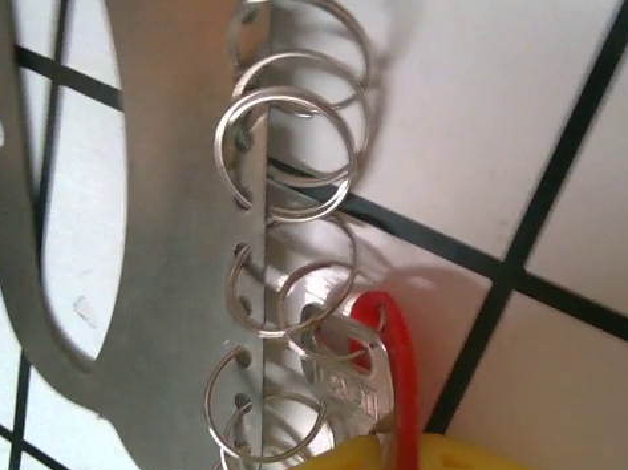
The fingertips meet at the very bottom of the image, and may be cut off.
> how far to strafe and how far to raise or lower to aim at the red key at (404,387)
Give it in centimetres.
Move 0.0 centimeters right and 1.6 centimeters up.
